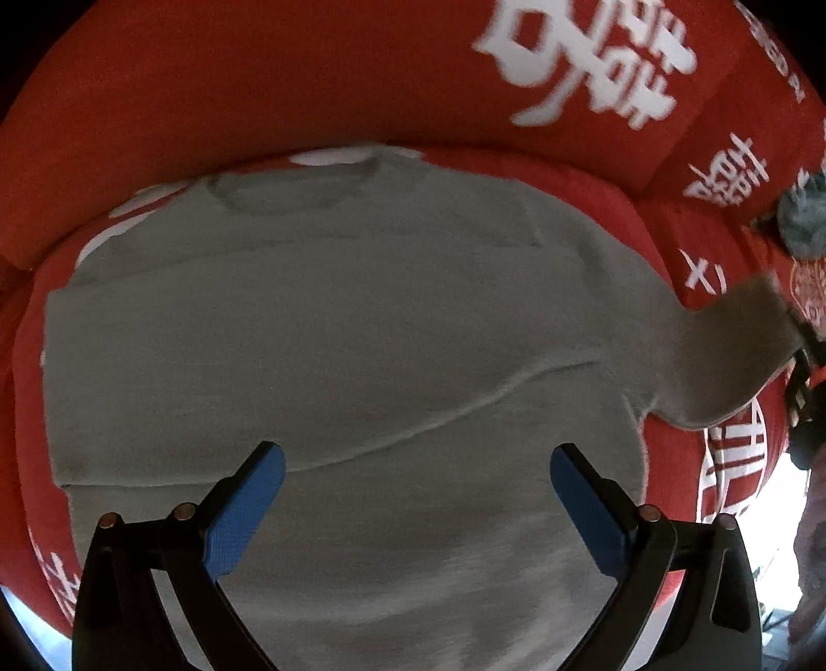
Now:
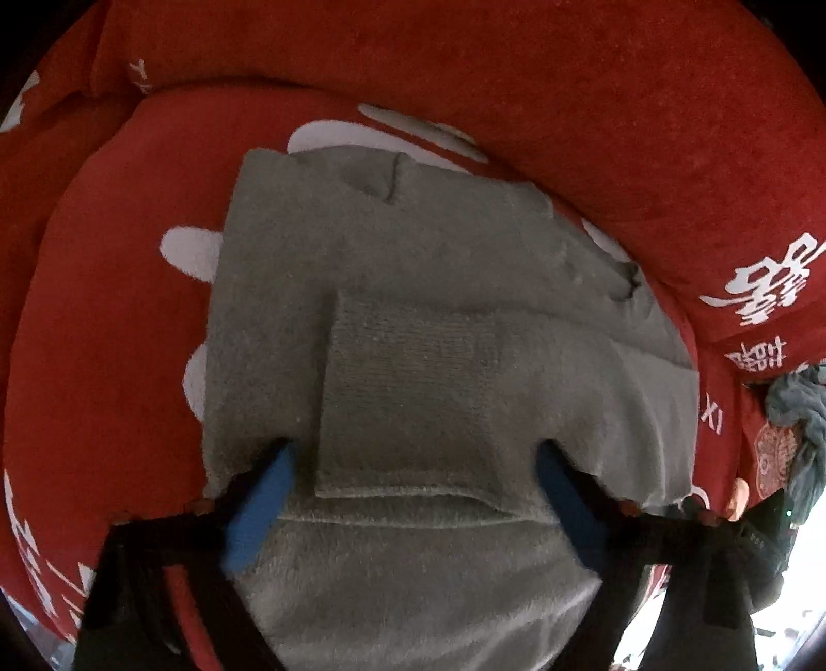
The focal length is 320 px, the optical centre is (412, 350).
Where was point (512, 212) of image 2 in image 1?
[184, 213]
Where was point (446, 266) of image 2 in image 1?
[130, 294]
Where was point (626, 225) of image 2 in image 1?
[317, 125]
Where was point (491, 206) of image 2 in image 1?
[165, 223]
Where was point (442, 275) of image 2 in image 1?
[127, 302]
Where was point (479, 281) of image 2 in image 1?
[152, 288]
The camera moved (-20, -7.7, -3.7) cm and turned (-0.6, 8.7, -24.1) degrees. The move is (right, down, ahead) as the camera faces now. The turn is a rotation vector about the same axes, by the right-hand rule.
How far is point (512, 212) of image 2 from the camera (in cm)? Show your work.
In image 1: (184, 213)
Lens distortion: too large to triangulate
Depth ≈ 18.6 cm
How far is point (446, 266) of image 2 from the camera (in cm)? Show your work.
In image 1: (130, 294)
Lens distortion: too large to triangulate
Depth ≈ 16.0 cm
